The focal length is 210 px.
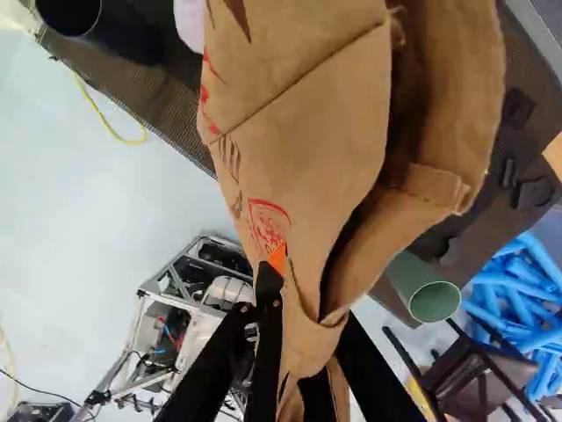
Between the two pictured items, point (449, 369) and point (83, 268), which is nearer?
point (449, 369)

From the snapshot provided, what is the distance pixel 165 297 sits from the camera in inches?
23.03

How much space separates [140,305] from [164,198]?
2.163ft

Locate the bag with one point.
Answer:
[299,149]

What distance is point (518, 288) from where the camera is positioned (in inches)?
43.39

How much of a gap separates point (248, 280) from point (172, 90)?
2.076 feet

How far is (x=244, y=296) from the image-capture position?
74.5 centimetres

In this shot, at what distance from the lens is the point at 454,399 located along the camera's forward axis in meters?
0.88

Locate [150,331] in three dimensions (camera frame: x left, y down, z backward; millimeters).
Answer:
(483, 387, -723)

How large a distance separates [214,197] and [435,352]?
1.74 meters

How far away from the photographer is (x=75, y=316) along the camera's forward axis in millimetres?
1284

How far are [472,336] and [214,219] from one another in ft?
5.83

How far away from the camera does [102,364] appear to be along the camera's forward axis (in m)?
1.40

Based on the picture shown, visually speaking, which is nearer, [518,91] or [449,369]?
[518,91]

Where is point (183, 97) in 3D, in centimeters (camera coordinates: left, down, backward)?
(20.3, -23.7, -40.1)

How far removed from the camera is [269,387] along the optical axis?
8.6 centimetres

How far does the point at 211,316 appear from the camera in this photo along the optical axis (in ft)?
1.96

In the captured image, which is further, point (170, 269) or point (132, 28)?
point (170, 269)
